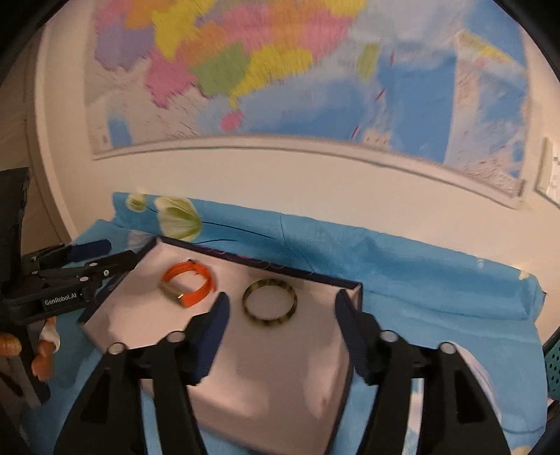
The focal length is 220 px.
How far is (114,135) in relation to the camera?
12.95 inches

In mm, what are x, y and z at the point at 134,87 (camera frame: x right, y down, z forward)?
(-272, -286, 248)

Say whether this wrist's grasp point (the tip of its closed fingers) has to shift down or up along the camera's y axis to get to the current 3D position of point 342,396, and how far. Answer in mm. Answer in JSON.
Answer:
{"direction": "down", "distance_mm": 86}

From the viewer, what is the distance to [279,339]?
0.199 meters

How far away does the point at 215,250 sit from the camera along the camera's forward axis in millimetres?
265

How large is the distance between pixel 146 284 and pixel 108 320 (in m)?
0.078

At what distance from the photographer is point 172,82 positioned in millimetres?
231

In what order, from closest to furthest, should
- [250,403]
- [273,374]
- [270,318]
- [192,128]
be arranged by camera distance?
[250,403] → [273,374] → [270,318] → [192,128]

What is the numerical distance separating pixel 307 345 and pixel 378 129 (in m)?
0.243

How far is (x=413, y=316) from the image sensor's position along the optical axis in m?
0.209

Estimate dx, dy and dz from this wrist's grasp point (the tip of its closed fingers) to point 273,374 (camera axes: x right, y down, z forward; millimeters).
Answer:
(-9, 85, 41)

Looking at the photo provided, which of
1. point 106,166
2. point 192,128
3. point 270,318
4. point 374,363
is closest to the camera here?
point 374,363

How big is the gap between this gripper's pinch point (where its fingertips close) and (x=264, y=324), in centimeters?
9.5

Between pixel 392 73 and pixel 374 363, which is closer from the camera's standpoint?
pixel 374 363

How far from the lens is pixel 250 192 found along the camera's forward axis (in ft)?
1.009

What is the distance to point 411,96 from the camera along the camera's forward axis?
6.32 inches

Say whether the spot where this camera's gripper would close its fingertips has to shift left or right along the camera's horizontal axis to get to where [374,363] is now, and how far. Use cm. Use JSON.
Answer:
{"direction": "right", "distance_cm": 3.4}

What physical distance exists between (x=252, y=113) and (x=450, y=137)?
24.5cm

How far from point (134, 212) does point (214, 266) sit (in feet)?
0.964

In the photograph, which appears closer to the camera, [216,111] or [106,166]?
[216,111]

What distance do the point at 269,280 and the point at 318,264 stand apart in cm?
7.7

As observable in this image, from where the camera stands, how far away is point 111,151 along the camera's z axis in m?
0.362

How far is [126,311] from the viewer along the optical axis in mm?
212

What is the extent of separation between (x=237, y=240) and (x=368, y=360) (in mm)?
281

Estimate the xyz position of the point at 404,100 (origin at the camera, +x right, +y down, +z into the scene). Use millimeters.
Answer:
(133, -153, 167)

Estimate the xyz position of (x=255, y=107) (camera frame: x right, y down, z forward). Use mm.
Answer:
(-32, -168, 230)

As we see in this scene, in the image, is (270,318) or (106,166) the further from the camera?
(106,166)
